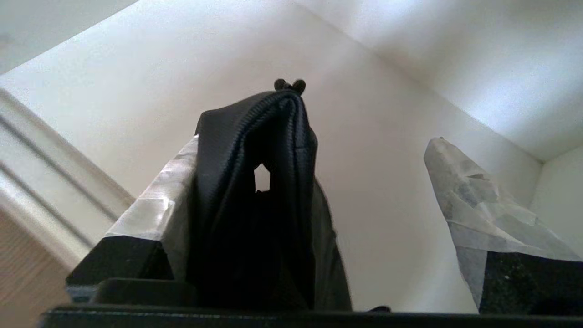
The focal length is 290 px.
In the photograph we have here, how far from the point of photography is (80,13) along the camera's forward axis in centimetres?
42.8

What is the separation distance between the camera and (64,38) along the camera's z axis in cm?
43.2
